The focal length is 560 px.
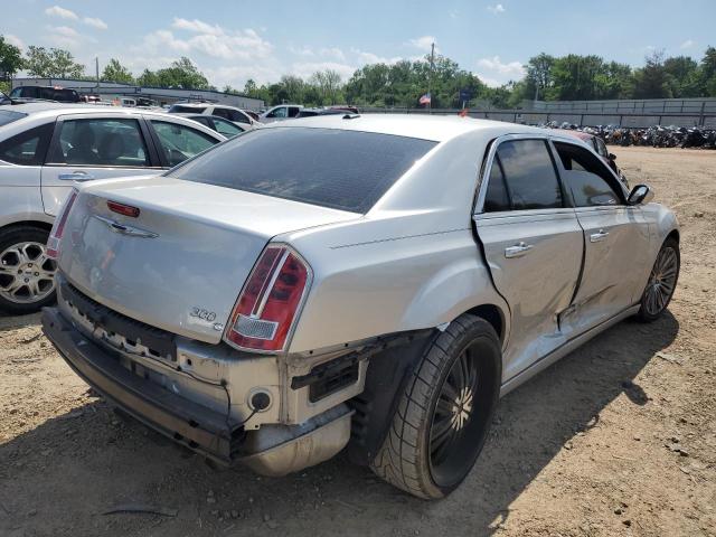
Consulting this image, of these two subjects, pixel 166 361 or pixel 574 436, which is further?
pixel 574 436

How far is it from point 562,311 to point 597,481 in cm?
105

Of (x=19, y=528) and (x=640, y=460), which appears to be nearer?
(x=19, y=528)

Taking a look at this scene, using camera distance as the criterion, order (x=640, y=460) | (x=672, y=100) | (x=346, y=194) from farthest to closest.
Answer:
(x=672, y=100) > (x=640, y=460) > (x=346, y=194)

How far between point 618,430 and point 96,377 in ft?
9.46

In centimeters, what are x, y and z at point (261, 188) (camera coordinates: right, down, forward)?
(-46, -38, 264)

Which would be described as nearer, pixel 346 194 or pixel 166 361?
pixel 166 361

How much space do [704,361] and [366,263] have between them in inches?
141

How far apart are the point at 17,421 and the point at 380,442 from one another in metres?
2.12

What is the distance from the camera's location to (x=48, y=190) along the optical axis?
4.55 meters

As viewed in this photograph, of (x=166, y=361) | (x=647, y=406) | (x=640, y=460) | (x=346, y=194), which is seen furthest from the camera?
(x=647, y=406)

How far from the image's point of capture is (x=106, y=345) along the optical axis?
2.33m

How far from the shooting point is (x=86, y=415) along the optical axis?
3152mm

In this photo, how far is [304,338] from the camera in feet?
6.23

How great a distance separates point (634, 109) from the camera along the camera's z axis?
214 ft

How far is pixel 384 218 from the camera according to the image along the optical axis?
226 cm

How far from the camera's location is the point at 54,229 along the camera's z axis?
283cm

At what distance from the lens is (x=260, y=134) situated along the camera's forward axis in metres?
3.35

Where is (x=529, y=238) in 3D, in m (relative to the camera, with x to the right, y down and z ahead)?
(0.91, -0.16, 2.95)

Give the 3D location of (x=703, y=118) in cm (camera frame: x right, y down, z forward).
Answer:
(2447, -1067, 3962)

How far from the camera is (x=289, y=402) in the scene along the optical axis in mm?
1955

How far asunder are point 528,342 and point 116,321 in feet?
7.25

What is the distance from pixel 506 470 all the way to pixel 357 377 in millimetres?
1226
